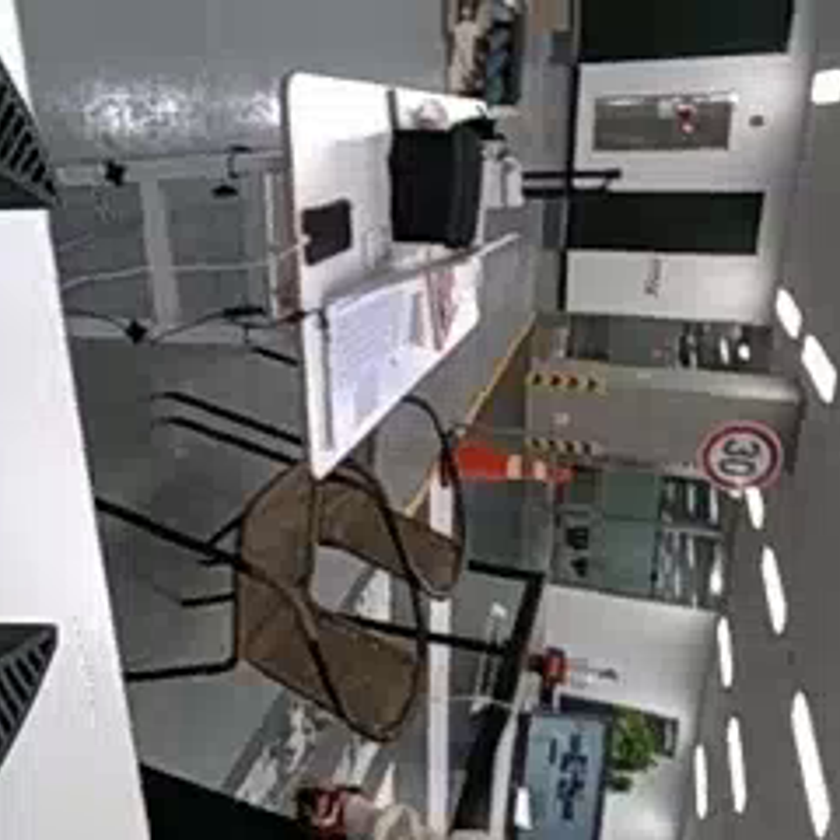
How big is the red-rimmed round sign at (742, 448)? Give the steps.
Physical size ~ 42.3 cm
Edge pixels: (742, 421), (742, 488)
Apparent size = 488 - 421 = 67 px
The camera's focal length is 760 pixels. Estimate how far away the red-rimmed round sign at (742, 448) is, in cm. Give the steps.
Depth = focal length * physical size / apparent size = 760 * 42.3 / 67 = 479.8 cm
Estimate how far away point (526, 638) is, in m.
2.133
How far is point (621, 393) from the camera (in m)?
7.877
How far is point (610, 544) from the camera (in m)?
10.131
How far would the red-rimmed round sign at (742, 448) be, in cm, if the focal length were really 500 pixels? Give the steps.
Depth = focal length * physical size / apparent size = 500 * 42.3 / 67 = 315.7 cm
